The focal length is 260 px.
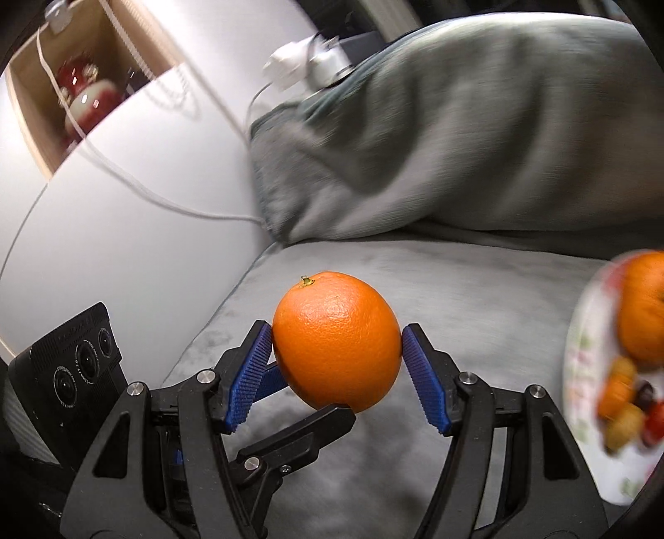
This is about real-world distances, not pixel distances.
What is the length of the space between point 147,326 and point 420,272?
1.436ft

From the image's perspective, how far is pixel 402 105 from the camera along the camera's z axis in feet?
0.573

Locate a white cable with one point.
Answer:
(137,186)

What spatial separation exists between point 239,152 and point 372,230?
11.42 inches

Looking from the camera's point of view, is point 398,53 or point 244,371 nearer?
point 244,371

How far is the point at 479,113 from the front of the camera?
12.8cm

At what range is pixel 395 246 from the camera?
289 mm

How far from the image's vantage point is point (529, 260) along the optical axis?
0.592 ft

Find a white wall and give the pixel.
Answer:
[103, 231]

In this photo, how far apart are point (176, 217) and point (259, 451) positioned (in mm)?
394

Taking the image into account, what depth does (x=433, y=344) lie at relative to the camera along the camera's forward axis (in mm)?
188

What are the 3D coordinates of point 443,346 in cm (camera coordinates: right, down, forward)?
(8.6, 6.7, 18.2)

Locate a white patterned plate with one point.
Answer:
(581, 356)

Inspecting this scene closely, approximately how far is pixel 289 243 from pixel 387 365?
0.339 meters

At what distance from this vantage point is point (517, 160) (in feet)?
0.440

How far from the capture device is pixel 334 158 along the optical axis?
0.258 m

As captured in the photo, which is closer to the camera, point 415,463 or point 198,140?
point 415,463

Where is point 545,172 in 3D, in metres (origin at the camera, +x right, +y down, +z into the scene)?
(0.140, -0.060, 0.119)

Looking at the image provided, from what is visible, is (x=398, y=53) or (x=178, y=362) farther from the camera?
(x=178, y=362)

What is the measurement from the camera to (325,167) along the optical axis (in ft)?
1.011
